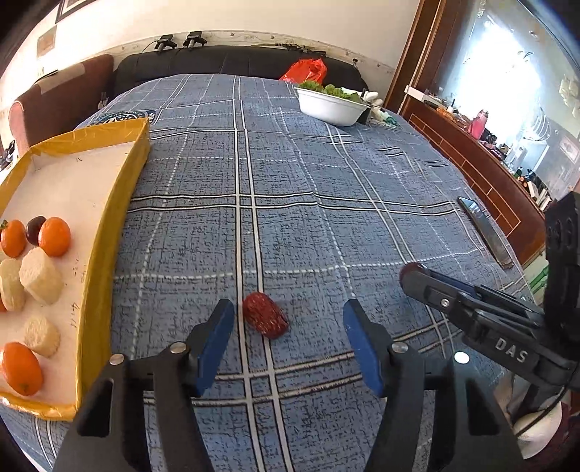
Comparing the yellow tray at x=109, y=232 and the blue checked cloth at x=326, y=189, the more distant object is the blue checked cloth.
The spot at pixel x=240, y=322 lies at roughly 128 millimeters from the camera.
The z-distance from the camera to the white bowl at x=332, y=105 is 312 millimeters.
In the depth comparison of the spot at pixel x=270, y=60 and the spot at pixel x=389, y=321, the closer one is the spot at pixel x=389, y=321.
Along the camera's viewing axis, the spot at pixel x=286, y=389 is 106 millimeters out.
